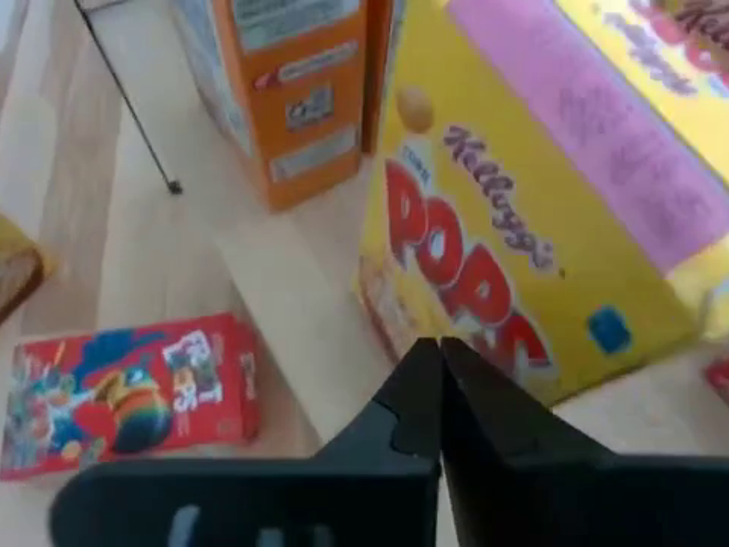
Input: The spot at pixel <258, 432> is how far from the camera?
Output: 305 millimeters
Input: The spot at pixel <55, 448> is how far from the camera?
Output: 257 millimeters
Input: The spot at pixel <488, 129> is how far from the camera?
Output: 79 millimeters
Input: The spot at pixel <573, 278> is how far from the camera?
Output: 74 millimeters
